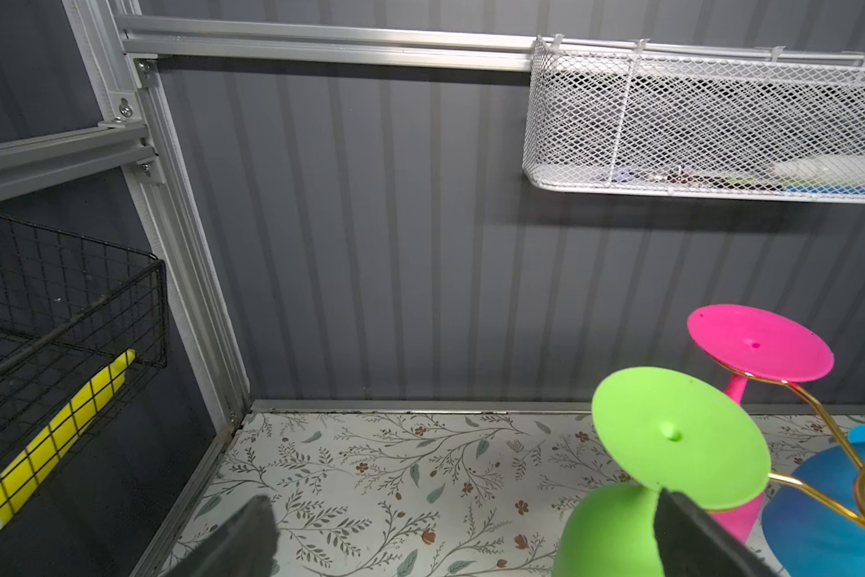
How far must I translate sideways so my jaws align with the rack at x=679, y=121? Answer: Right 20.5 cm
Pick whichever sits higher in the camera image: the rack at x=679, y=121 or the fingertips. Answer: The rack at x=679, y=121
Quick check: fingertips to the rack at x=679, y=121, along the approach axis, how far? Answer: 33.0 cm
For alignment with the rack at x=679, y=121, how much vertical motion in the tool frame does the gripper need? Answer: Up 6.0 cm
